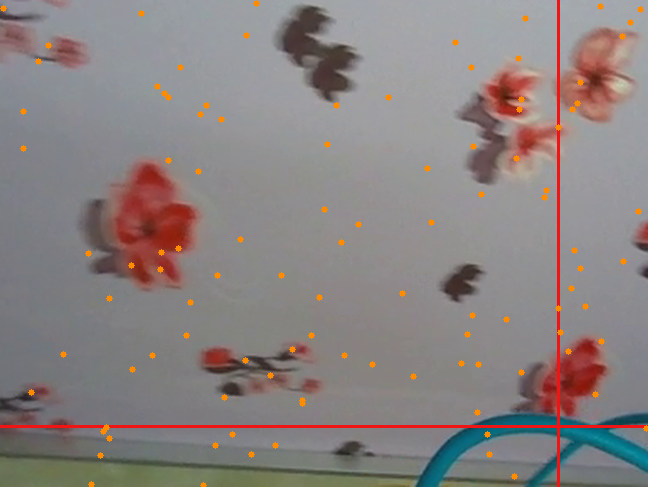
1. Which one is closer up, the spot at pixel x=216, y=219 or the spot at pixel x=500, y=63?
The spot at pixel x=500, y=63.
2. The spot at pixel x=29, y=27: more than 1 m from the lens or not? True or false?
False.
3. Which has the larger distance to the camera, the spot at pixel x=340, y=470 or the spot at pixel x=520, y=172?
The spot at pixel x=340, y=470.
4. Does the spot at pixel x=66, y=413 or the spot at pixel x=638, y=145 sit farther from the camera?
The spot at pixel x=66, y=413.
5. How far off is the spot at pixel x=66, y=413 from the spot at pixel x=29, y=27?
0.366 m.
